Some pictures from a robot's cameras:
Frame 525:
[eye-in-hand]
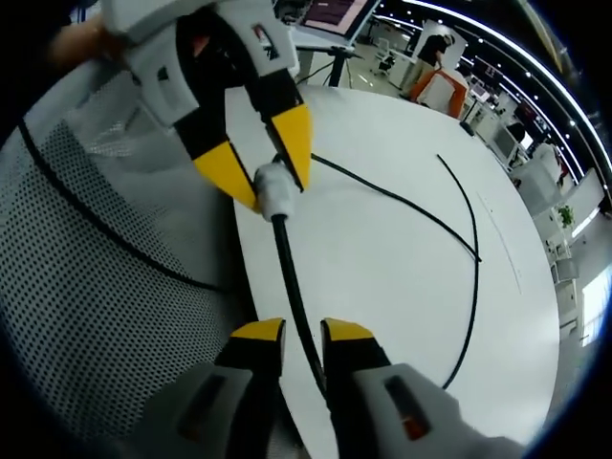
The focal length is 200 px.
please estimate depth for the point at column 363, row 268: 0.232 m
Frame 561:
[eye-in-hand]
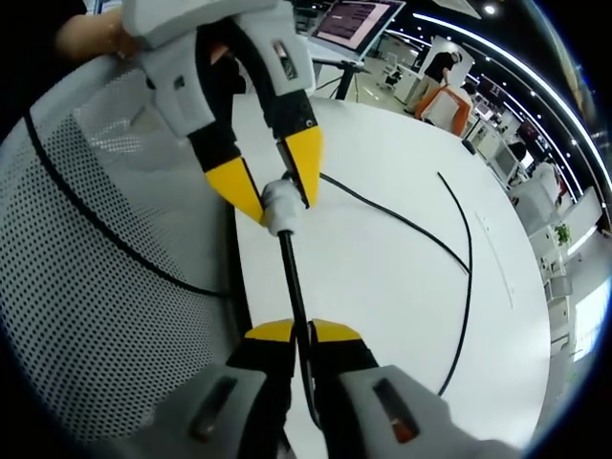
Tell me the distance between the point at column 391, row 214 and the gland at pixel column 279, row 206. 0.252 m
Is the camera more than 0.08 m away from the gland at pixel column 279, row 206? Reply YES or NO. YES
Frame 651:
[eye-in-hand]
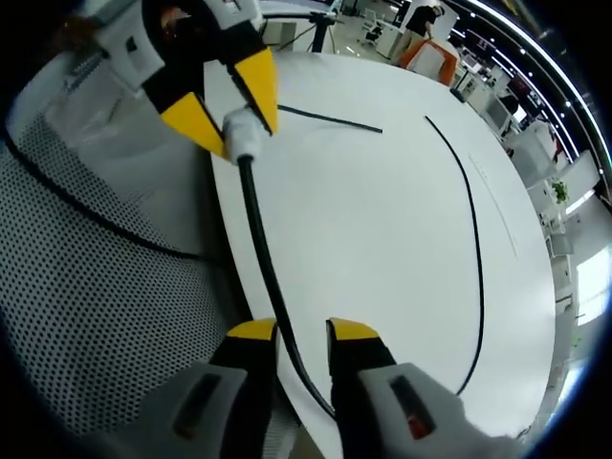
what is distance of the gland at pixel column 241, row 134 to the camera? 0.086 m
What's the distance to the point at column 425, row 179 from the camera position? 0.289 m
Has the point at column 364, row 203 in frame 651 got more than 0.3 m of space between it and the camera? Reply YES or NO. NO
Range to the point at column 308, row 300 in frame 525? 0.203 m
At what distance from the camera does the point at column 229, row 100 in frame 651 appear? 0.275 m
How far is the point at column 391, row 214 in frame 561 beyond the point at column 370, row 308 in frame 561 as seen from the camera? 0.086 m
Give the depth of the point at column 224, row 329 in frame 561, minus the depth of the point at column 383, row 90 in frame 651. -0.210 m
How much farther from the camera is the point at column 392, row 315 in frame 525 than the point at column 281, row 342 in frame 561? 0.127 m
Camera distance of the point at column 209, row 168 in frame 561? 0.091 m
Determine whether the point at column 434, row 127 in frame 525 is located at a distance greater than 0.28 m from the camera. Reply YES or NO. YES
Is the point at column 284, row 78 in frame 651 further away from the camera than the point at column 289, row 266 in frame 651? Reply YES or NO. YES
